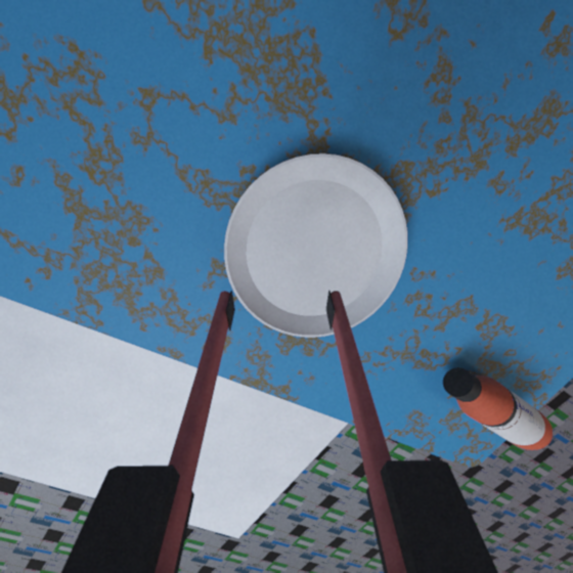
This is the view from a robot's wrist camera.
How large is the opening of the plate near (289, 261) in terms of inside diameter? 14.5 cm
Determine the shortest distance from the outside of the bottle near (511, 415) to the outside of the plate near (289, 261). 11.8 cm
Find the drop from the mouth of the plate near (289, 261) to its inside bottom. 1.1 cm
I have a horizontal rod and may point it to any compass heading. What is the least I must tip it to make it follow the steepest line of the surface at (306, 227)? 0 deg
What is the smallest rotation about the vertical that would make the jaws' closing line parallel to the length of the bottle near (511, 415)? 35 deg
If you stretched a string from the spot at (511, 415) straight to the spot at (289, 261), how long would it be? 26.1 cm
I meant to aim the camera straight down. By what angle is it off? 21 deg
